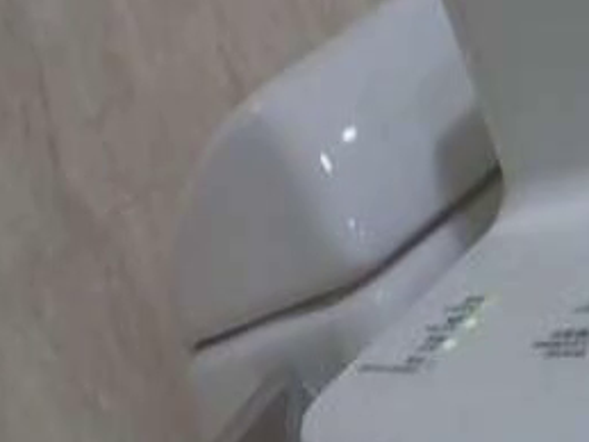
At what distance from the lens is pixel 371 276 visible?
300mm

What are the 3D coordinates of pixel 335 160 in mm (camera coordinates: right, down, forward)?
(15, -17, 300)

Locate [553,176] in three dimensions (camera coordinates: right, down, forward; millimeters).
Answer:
(84, -10, 250)

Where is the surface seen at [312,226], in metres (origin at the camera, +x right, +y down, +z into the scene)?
(0.006, 0.003, 0.297)

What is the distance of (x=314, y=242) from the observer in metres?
0.298

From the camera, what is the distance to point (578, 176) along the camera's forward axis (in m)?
0.242

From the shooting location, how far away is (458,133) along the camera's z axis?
32.4 centimetres

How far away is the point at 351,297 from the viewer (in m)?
0.298

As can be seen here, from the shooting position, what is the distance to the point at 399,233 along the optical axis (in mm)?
302

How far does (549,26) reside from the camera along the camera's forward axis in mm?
236

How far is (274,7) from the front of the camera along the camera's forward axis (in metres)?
0.466

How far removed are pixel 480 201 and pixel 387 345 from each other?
0.351 feet

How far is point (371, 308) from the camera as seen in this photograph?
293 millimetres
